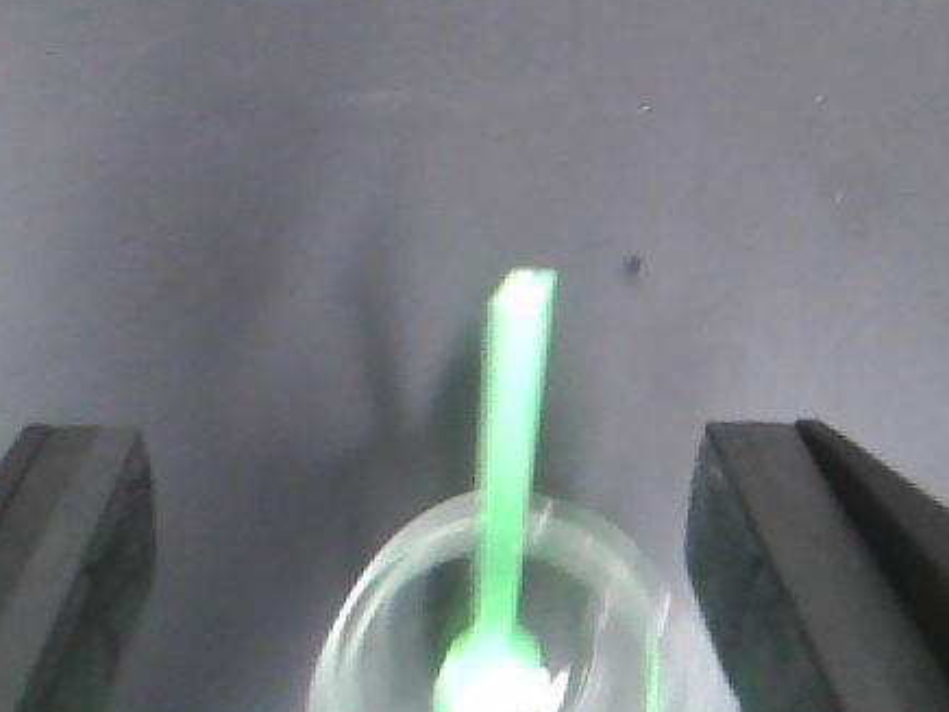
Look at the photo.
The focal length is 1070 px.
In the camera on the hand, the green spoon at (488, 676) is how much up or down from the gripper center line, in cm? Tell me briefly.
About 7.3 centimetres down.
State whether the green spoon at (488, 676) appears left or right of the gripper. Tell me briefly.
right
Along the gripper's forward direction, how far do the fingertips have left to the green spoon at (488, 676), in cm? Tell me briefly.
4.6 centimetres forward.
